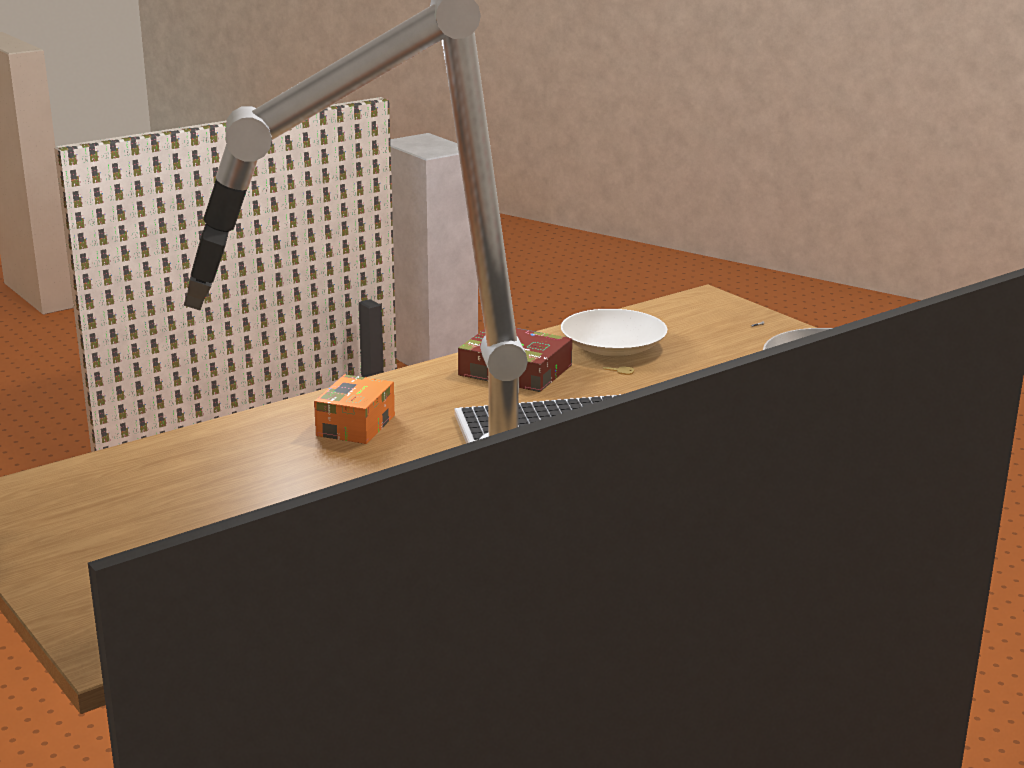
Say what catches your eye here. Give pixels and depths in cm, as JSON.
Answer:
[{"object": "box", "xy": [354, 409], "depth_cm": 220.7}]

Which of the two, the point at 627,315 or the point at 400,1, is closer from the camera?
the point at 627,315

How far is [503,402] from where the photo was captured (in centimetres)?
211.2

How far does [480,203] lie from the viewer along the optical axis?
1.987 metres

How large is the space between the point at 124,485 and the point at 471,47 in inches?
31.15

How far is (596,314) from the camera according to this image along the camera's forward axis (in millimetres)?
2650

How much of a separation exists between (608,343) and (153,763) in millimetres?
1260

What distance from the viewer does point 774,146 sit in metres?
5.572

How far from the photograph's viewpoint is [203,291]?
1.927 metres

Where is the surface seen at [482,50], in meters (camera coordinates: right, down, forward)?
(-0.124, -1.403, 6.180)

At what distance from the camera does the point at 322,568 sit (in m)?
1.612

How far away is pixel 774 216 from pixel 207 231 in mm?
4037

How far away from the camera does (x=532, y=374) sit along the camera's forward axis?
2.398 metres

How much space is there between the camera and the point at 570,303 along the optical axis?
539.4cm

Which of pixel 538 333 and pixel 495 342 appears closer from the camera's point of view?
pixel 495 342

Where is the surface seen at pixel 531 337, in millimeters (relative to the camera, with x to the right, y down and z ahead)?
(33, -79, 2488)

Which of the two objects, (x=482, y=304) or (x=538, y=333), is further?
(x=538, y=333)

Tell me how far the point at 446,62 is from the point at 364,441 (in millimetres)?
607
